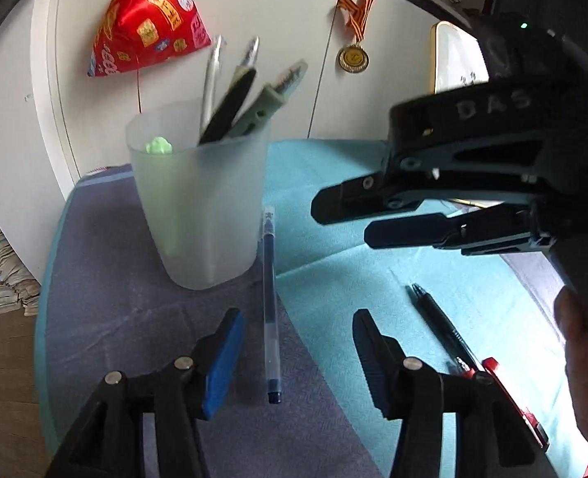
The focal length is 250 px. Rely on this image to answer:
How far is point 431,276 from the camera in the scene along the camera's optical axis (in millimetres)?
184

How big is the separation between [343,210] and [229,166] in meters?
0.052

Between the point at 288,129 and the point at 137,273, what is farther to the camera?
the point at 288,129

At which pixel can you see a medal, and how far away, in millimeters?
(353, 58), 415 millimeters

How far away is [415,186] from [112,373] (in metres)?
0.125

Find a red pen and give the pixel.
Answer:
(512, 398)

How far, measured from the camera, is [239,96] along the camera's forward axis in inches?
3.38

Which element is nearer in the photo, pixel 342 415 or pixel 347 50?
pixel 342 415

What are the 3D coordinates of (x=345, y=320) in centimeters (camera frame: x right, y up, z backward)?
(3.1, -5.0, -14.8)

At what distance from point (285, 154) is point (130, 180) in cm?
17.4

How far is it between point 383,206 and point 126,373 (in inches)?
6.06

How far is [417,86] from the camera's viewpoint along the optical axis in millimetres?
525

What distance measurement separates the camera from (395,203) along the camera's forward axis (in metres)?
0.091

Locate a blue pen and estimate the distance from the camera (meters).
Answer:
(270, 303), 0.148 meters

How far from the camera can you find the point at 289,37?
0.358 m

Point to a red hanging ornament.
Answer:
[149, 27]

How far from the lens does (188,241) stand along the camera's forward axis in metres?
0.119

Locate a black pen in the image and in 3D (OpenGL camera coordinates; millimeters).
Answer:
[438,315], at (102, -54, -152)

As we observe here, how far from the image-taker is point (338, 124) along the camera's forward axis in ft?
1.808

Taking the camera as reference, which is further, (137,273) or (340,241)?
(340,241)

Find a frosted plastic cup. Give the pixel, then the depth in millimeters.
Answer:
[197,213], 107 millimeters

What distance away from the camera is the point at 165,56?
0.262 metres

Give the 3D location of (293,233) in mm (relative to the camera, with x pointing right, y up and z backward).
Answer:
(0, 4, -192)
